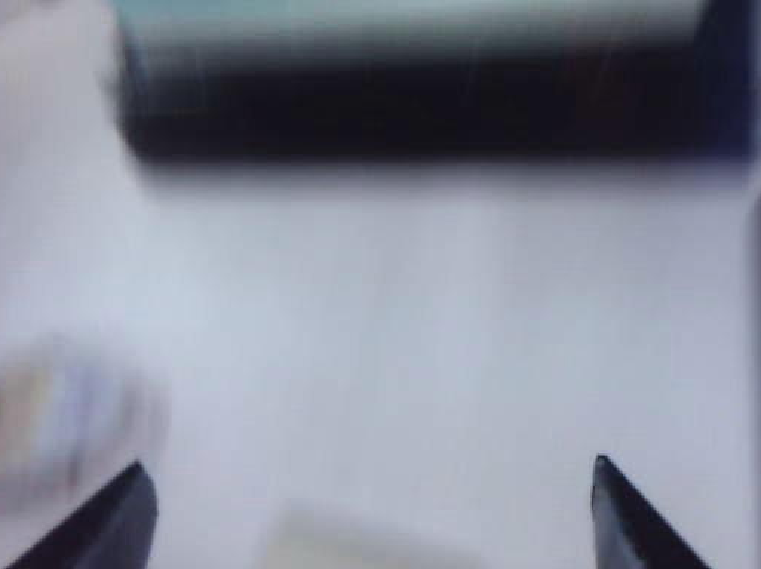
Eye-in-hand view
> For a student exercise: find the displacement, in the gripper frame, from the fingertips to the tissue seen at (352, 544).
Left 23 mm, down 138 mm and forward 76 mm.
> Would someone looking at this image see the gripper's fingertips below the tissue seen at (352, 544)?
No.
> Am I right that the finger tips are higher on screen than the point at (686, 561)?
Yes.
